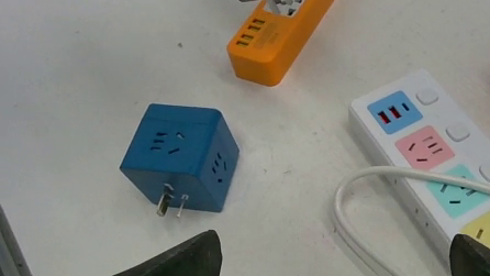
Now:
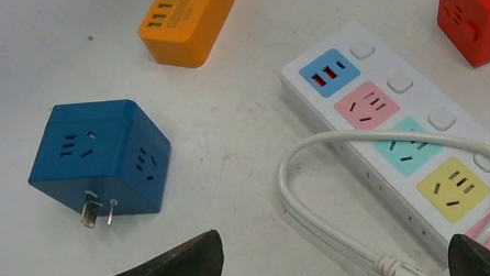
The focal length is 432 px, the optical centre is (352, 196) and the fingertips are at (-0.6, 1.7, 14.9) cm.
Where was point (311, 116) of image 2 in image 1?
[372, 148]
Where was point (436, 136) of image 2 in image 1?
[485, 186]
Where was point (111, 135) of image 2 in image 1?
[196, 138]
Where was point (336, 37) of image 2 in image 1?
[404, 81]
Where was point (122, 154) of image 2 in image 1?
[203, 156]
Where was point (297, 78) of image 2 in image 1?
[364, 112]
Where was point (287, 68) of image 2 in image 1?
[356, 102]
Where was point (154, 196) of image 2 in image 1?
[219, 197]
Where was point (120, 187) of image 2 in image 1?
[196, 185]
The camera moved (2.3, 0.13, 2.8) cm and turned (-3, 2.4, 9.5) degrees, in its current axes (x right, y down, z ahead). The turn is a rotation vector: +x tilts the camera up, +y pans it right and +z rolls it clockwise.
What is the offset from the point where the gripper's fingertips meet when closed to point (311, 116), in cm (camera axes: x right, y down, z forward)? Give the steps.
Match in image 1: (372, 148)
Lens distortion: small
With the camera's turn undone = (372, 148) rotated by (3, -2.4, -9.5) degrees = (344, 124)
Parallax in x = 344 - 311 = 33 px
Pixels from centre = 344 - 352 = -8 px
Depth = (focal length × move right - pixels from centre × move ahead) / parallax = (432 × 2.3 - (-8) × 2.8) / 33 = (993.6 - (-22.4)) / 33 = 1016 / 33 = 30.8 cm
Right of the camera = (x - centre x) × depth / focal length = (311 - 352) × 30.8 / 432 = -2.9 cm
Down from the camera = (y - centre y) × depth / focal length = (116 - 196) × 30.8 / 432 = -5.7 cm
From the fingertips = (right, down, depth) - fingertips = (-2.9, -5.7, 30.8) - (-0.6, 1.7, 14.9) = (-2.3, -7.4, 15.9) cm
Would closing now pinch that exact spot? no
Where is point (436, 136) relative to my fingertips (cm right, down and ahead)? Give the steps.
Match in image 1: (485, 186)
Lens distortion: small
With the camera's turn undone = (485, 186) rotated by (3, -2.4, -9.5) degrees = (461, 143)
Parallax in x = 461 - 436 = 25 px
Pixels from centre = 461 - 352 = 109 px
Depth = (focal length × move right - pixels from centre × move ahead) / parallax = (432 × 2.3 - 109 × 2.8) / 25 = (993.6 - 305.2) / 25 = 688.4 / 25 = 27.5 cm
Right of the camera = (x - centre x) × depth / focal length = (436 - 352) × 27.5 / 432 = 5.3 cm
Down from the camera = (y - centre y) × depth / focal length = (136 - 196) × 27.5 / 432 = -3.8 cm
From the fingertips = (right, down, depth) - fingertips = (5.3, -3.8, 27.5) - (-0.6, 1.7, 14.9) = (5.9, -5.5, 12.6) cm
Would closing now pinch that exact spot? no
